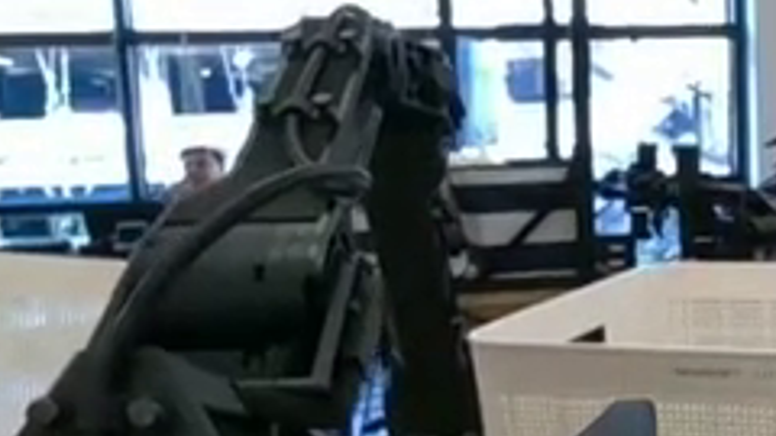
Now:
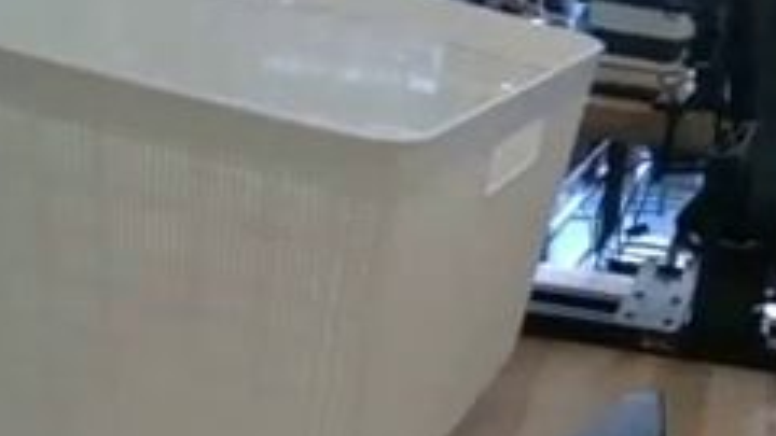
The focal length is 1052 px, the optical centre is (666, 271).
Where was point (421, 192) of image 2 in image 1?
out of view
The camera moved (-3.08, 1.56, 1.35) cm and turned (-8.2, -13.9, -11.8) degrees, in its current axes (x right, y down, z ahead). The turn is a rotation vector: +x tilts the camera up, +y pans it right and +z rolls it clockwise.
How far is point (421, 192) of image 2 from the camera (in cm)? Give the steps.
Match in image 1: out of view, so can't triangulate
Depth: about 41.6 cm
